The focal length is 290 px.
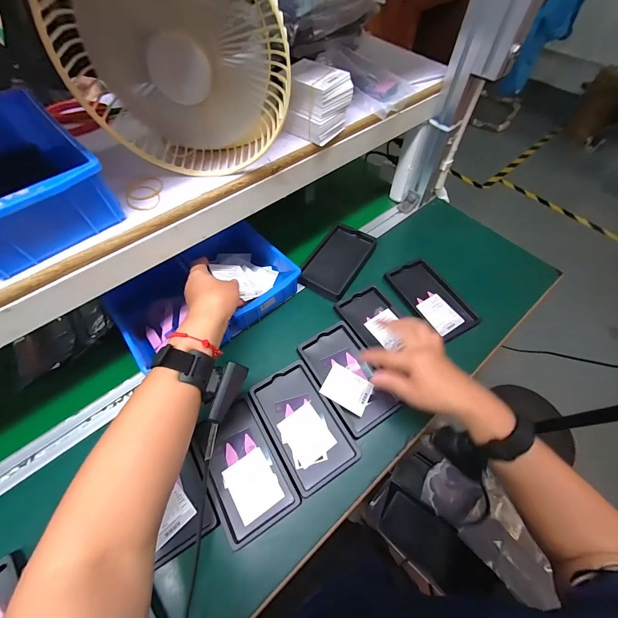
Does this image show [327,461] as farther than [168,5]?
Yes

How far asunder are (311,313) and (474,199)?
1867mm

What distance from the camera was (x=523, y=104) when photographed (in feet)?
6.70

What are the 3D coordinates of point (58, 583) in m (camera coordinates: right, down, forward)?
(-0.162, 0.177, 0.187)

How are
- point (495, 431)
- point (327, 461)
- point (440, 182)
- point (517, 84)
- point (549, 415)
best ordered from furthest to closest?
point (517, 84) → point (549, 415) → point (440, 182) → point (327, 461) → point (495, 431)

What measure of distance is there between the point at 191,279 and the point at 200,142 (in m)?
0.17

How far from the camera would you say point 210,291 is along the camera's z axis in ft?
1.14

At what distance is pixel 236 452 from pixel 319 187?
2.575ft

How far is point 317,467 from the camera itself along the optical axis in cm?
38.3

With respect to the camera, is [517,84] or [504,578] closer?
[504,578]

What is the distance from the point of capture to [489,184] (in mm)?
1822

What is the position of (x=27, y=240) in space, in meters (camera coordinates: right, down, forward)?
(-0.244, -0.060, 0.250)

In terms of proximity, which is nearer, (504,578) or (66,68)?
(66,68)

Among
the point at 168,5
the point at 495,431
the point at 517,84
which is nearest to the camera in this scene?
the point at 168,5

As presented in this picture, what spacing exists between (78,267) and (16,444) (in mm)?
360

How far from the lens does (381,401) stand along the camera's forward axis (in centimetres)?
42.1

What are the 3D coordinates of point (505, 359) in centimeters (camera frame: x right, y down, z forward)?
(79.9, 20.6, 117.3)

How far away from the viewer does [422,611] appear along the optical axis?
0.37 meters

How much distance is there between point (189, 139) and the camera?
13.42 inches

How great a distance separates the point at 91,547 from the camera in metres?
0.20

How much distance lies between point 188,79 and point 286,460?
42.9 cm

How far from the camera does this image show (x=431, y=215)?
0.69 meters

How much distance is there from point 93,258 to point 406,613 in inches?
22.26
